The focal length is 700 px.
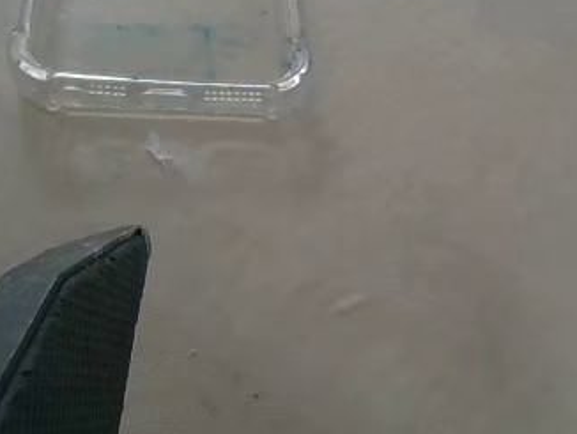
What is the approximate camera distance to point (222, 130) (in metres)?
0.145

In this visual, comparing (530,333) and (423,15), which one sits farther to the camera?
(423,15)

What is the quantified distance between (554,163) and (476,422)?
6.2 centimetres

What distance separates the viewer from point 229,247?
0.134 metres

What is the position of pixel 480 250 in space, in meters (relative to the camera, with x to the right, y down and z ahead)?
(0.039, 0.007, 0.140)

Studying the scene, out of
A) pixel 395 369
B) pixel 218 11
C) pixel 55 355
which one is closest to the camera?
pixel 55 355

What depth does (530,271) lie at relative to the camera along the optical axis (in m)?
0.139

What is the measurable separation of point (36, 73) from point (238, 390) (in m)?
0.075

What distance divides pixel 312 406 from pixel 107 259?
0.052 m

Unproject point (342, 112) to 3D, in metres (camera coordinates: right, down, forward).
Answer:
(0.012, -0.023, 0.151)

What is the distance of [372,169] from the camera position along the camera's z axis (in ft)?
0.478

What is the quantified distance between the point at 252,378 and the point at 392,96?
0.230ft

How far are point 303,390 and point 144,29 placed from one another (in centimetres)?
8.4

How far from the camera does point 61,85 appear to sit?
0.143 metres

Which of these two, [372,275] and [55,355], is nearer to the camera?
[55,355]

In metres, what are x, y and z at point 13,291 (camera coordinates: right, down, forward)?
(-0.029, 0.008, 0.075)

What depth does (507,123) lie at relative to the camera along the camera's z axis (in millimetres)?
156

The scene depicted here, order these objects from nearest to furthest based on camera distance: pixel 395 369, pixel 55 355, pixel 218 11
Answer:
pixel 55 355, pixel 395 369, pixel 218 11

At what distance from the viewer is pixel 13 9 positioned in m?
0.150

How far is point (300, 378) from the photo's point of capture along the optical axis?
124 millimetres

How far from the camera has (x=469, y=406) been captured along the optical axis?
126 mm

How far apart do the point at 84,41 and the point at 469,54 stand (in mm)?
88
